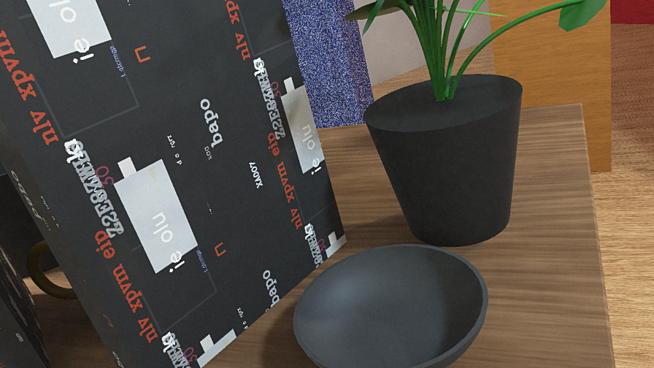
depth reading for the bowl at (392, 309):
14.1 in
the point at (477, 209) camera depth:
15.3 in
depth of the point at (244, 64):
13.9 in
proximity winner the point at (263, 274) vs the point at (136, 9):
the point at (136, 9)
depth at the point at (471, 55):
14.9 in
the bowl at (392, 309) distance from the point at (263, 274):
4.0 in
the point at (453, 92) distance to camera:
15.5 in
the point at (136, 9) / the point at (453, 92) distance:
9.2 in
